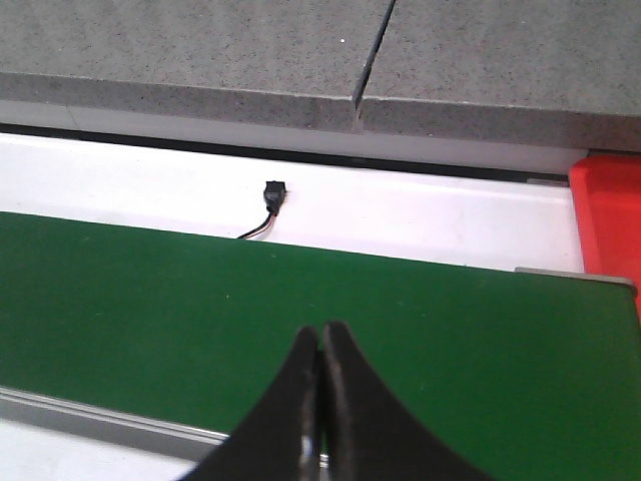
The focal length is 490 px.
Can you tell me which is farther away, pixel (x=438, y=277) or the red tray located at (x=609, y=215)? the red tray located at (x=609, y=215)
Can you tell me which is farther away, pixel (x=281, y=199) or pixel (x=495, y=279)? pixel (x=281, y=199)
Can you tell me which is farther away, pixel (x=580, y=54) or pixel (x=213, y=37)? pixel (x=213, y=37)
